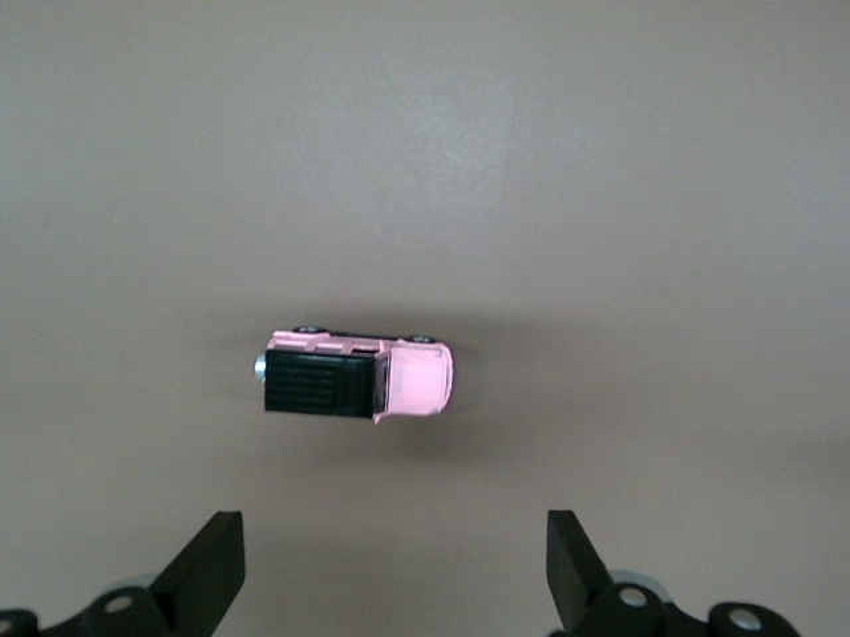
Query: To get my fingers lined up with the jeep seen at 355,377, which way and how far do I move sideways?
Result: From here, 3.7 cm left.
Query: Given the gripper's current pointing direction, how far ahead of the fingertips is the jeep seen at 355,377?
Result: Something like 16.8 cm.
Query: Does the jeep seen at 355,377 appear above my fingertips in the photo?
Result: Yes.
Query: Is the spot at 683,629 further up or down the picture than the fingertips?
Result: The spot at 683,629 is further down in the picture.
